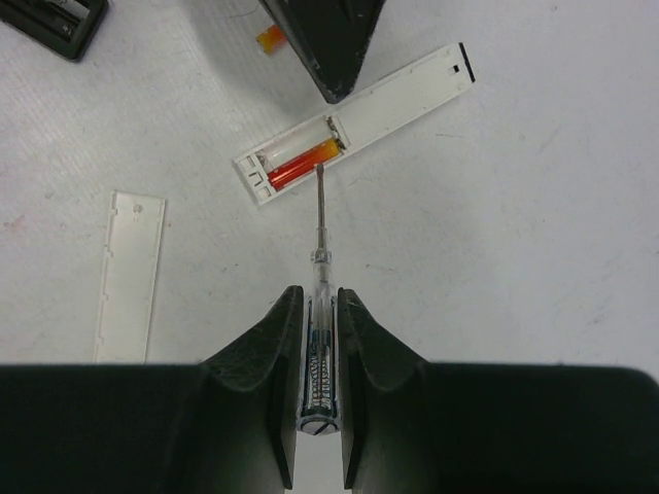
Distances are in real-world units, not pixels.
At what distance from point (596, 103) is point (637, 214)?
4.10 inches

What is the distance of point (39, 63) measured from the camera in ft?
0.664

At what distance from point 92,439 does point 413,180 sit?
259 millimetres

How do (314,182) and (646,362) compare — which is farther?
(646,362)

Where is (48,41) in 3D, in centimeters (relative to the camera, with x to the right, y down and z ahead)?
(-13.5, -9.9, 19.5)

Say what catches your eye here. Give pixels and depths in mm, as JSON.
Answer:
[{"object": "red battery", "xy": [301, 167], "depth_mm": 229}, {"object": "white remote", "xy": [407, 87], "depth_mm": 234}, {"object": "screwdriver", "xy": [322, 270], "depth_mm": 151}]

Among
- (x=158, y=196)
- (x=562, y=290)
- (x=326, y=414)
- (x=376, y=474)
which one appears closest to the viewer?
(x=376, y=474)

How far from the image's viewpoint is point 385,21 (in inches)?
9.51

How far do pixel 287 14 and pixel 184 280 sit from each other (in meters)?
0.167

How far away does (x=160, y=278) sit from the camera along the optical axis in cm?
24.3

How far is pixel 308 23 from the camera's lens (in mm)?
145

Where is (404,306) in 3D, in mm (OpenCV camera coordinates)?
(55, 44, 293)

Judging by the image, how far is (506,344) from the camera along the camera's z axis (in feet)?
1.071

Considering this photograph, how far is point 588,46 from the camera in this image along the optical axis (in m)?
0.281

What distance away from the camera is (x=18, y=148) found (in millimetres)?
209

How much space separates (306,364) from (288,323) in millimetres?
21

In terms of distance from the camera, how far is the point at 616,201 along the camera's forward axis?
32.1 centimetres

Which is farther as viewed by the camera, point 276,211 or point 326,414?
point 276,211
